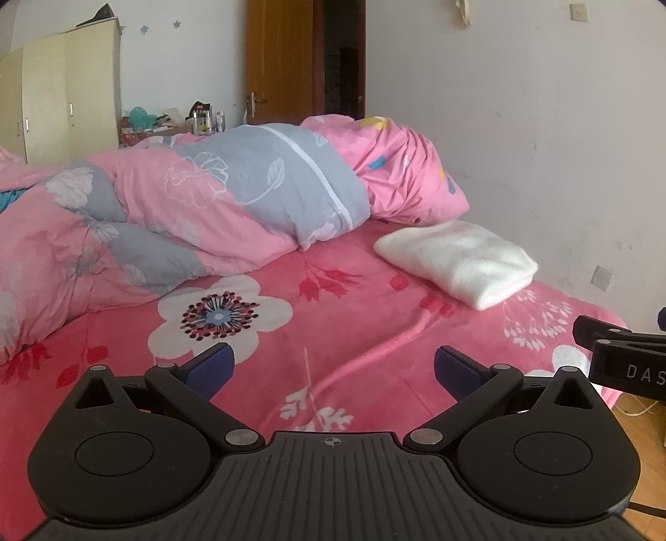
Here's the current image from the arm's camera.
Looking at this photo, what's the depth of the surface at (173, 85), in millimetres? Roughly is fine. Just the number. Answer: 1712
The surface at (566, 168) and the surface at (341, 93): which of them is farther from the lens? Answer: surface at (341, 93)
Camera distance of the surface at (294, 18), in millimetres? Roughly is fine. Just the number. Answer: 1865
